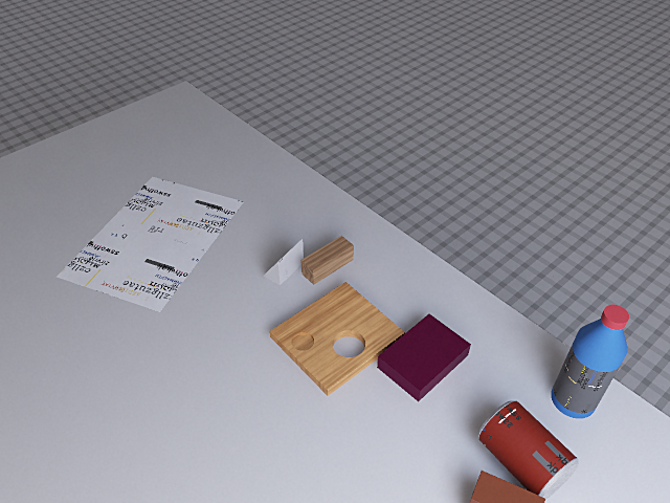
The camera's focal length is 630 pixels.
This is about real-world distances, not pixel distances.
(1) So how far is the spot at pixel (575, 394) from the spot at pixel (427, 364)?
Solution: 8.1 inches
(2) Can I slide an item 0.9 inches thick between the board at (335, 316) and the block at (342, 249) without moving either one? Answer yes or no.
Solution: Yes
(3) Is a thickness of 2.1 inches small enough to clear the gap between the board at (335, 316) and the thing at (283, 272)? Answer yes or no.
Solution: Yes
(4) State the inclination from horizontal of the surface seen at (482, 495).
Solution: 0°
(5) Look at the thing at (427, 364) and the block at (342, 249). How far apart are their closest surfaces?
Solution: 7.4 inches
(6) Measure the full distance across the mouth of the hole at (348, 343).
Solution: 2.0 inches
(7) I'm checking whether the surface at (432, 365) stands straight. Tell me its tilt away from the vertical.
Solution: 90°
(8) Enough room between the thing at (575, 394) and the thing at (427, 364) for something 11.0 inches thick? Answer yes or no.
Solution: No
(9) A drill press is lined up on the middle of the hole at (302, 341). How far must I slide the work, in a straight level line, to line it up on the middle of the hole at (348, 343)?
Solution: 2.8 inches
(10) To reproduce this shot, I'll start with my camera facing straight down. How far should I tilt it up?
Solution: 45°
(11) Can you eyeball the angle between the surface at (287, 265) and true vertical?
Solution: 0°
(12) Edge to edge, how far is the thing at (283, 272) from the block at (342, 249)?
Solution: 0.6 inches
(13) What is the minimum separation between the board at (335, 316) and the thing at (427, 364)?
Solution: 0.3 inches
